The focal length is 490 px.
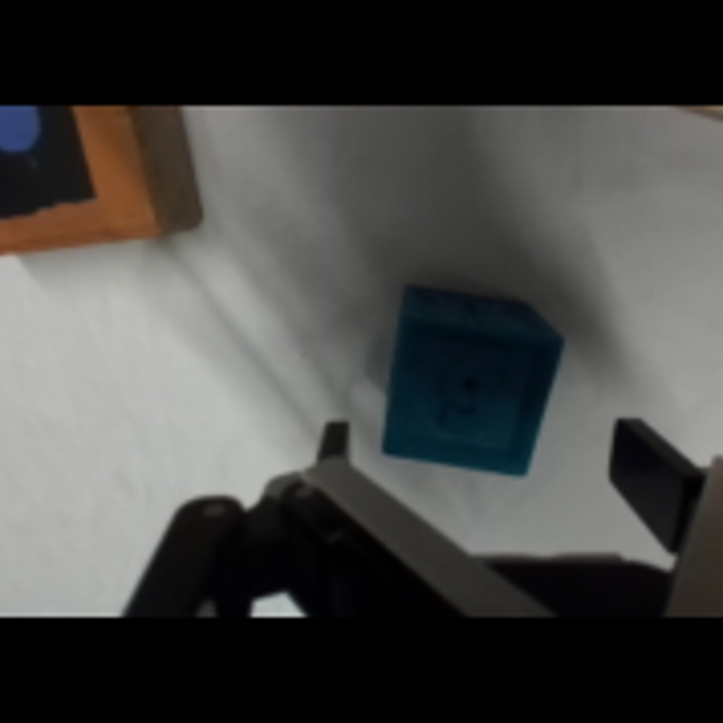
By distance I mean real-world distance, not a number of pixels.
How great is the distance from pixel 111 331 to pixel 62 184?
0.074m

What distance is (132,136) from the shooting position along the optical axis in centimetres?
16.7

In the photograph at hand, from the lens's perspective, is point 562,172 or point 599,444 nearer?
point 562,172

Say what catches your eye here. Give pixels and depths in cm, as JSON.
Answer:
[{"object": "blue cube", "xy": [465, 379], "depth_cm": 17.4}, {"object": "wooden block", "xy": [50, 180], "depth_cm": 17.5}]

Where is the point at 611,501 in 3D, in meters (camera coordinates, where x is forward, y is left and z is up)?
(0.235, -0.123, -0.069)

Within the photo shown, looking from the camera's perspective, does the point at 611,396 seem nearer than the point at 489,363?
No

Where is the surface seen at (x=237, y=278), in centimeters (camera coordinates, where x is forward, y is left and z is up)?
(21.8, 5.4, 3.6)

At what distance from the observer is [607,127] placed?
0.185 m

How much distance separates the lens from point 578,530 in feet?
0.794

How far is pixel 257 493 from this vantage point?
252 millimetres

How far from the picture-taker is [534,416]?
17.7 centimetres

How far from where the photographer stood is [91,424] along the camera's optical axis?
248 mm

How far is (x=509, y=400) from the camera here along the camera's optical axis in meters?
0.176

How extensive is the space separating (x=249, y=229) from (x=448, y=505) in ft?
0.529

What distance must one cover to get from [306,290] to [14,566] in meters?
0.233

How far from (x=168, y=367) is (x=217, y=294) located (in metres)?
0.044

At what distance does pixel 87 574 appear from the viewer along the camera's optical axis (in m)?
0.279

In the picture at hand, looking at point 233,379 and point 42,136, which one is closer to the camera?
point 42,136
